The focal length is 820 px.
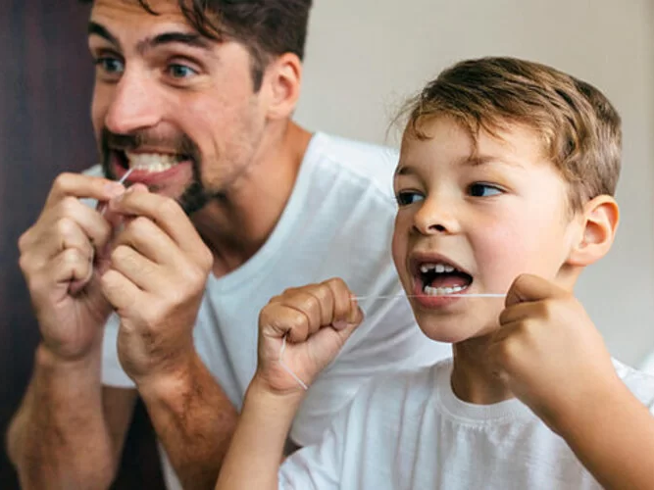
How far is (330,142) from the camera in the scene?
39.8 inches

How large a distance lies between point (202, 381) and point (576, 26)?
1.83 ft

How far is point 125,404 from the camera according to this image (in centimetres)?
103

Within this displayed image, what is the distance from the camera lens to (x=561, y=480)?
64 centimetres

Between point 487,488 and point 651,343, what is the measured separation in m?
0.24

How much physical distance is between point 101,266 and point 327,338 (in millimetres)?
332

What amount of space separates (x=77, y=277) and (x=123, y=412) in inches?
7.8

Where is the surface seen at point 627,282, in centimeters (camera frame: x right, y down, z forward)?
(29, 4, 79)

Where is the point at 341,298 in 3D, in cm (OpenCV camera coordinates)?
(1, 5, 78)

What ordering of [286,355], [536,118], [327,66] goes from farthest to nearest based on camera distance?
1. [327,66]
2. [286,355]
3. [536,118]

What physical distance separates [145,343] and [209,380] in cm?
10

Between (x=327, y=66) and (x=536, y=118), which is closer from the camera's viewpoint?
(x=536, y=118)

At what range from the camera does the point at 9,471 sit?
101cm

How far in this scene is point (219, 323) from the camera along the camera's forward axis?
1.03 metres

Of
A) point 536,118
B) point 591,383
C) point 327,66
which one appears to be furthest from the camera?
point 327,66

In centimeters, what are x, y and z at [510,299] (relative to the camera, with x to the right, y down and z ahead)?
(13, 4, 60)

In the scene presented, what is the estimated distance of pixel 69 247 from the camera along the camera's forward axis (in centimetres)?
92

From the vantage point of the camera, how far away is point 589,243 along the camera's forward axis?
0.67m

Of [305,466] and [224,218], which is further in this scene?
[224,218]

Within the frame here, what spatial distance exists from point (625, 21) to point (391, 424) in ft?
1.47

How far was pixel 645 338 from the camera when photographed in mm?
785

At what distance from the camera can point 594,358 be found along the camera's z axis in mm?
545
